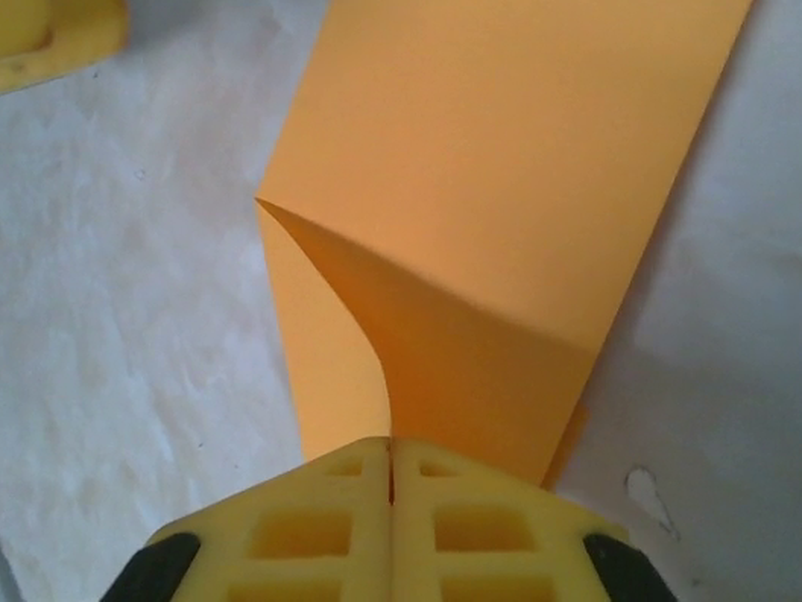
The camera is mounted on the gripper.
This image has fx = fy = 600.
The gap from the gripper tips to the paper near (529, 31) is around 9 centimeters.
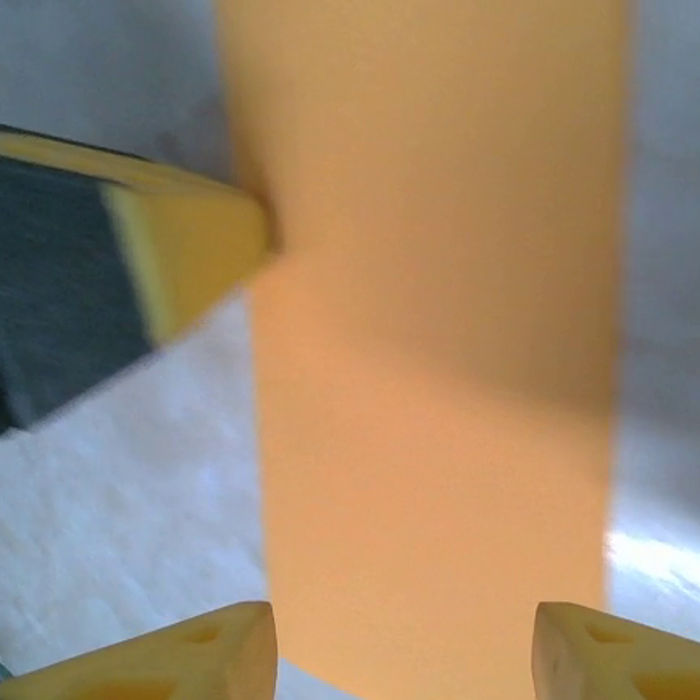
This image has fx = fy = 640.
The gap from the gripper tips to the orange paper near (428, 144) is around 9 centimeters.
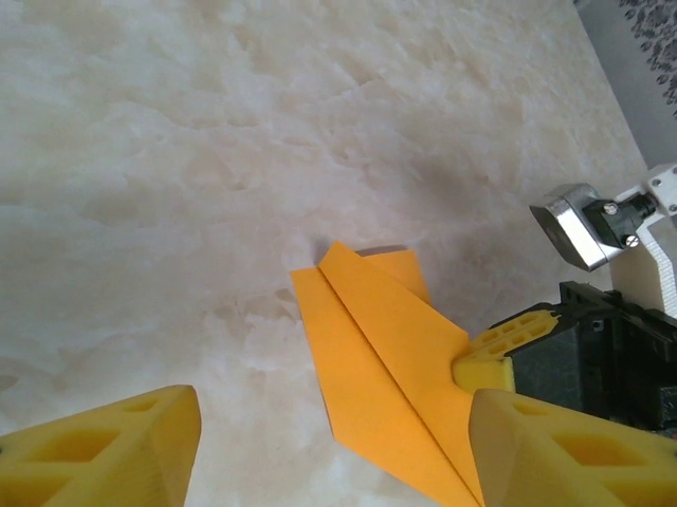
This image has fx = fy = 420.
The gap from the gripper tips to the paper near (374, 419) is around 16 centimeters.
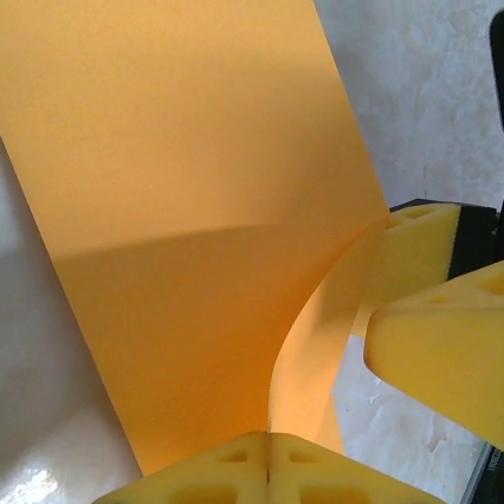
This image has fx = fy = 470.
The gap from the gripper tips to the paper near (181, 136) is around 8 centimeters.
